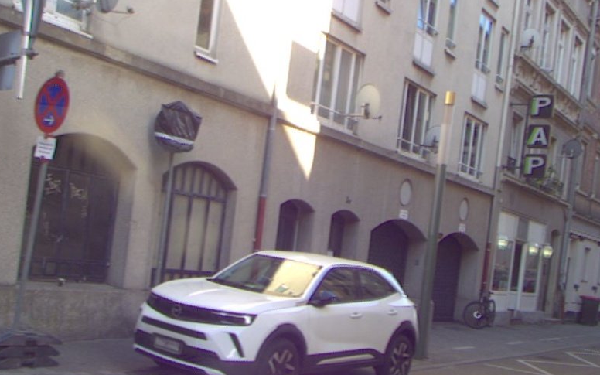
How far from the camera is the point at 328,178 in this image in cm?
1438

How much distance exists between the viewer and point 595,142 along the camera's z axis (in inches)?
1168

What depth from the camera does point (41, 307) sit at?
9.11 metres

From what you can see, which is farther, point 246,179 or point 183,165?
point 246,179

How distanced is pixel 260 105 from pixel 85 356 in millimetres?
5076

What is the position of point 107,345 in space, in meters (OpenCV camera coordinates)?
(-2.49, 1.97, 9.69)

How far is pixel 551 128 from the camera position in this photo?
69.1 ft

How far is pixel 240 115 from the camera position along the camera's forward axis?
1211cm

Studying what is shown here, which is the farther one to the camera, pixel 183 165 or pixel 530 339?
pixel 530 339

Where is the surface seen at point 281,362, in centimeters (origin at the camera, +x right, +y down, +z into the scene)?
(-20, 177, 790)

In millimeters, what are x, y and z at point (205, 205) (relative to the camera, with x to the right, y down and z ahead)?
(-1482, 279, 11889)

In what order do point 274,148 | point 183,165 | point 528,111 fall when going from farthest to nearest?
point 528,111, point 274,148, point 183,165

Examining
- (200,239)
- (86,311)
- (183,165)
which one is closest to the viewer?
(86,311)

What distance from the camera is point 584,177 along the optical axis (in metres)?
29.0

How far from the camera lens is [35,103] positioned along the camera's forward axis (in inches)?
352

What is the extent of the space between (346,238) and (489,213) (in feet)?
23.4

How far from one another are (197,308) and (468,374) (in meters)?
6.31

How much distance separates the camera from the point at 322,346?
28.0 feet

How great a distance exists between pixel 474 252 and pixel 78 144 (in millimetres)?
13674

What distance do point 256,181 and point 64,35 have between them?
4303mm

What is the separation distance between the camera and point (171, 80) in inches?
420

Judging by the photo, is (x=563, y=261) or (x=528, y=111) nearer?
(x=528, y=111)

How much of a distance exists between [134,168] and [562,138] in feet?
63.2
